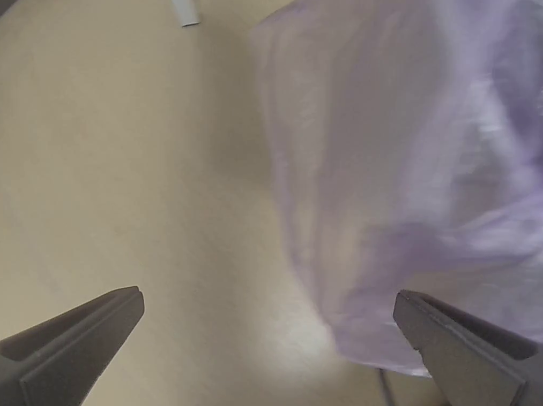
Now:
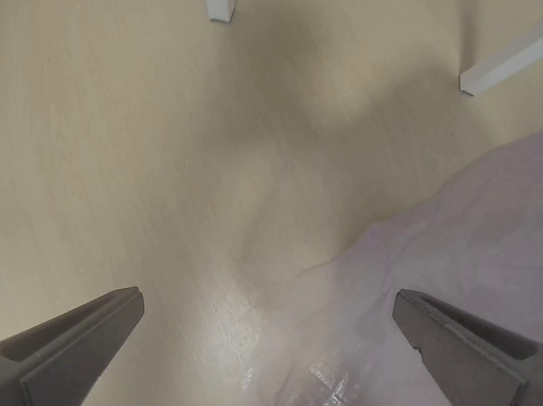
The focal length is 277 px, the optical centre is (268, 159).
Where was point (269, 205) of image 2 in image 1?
[281, 138]
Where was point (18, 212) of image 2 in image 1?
[73, 230]
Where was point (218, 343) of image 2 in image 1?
[282, 270]
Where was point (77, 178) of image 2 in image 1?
[118, 179]
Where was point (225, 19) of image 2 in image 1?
[196, 22]
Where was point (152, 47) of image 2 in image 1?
[146, 62]
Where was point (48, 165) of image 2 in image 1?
[90, 179]
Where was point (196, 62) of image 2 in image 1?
[185, 59]
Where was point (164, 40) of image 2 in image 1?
[154, 53]
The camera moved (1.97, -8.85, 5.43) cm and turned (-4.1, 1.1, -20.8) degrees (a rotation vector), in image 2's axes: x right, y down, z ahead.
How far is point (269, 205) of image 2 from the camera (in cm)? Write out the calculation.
In image 1: (281, 138)
Lens distortion: small
Without the rotation = (281, 138) rotated by (4.1, -1.1, 20.8) degrees = (286, 123)
Parallax in y = 123 - 205 = -82 px
Pixels from centre = 123 - 159 = -36 px
Depth = (focal length * move down - pixels from centre * move ahead) / parallax = (277 * (-8.85) - (-36) * 5.43) / (-82) = (-2451.45 - (-195.48)) / (-82) = -2255.97 / (-82) = 27.5 cm
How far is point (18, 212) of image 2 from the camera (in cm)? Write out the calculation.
In image 1: (73, 230)
Lens distortion: too large to triangulate
Depth ~ 25.4 cm
